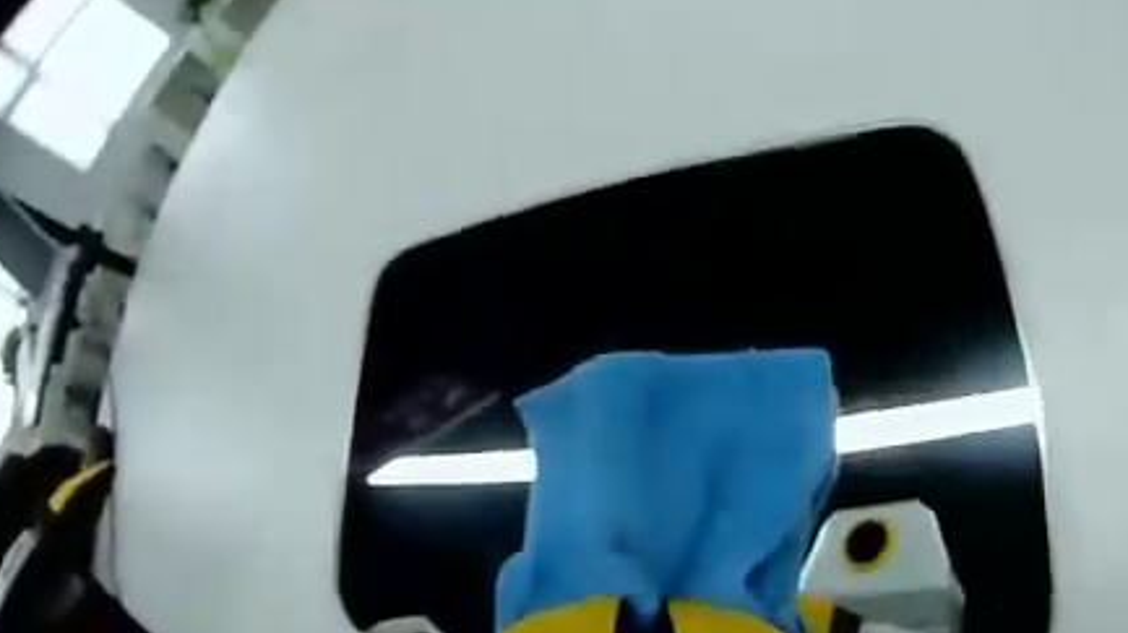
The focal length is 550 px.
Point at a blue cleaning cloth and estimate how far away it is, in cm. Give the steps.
Location: (686, 467)
Opposite edges: (535, 486), (827, 494)
Size in pixels = sqrt((827 - 535)^2 + (494 - 486)^2) = 292 px
True size: about 6.5 cm
Depth = focal length * true size / size in pixels = 550 * 6.5 / 292 = 12.2 cm
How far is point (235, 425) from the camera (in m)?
0.264
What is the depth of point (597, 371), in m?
0.122
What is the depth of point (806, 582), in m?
0.112
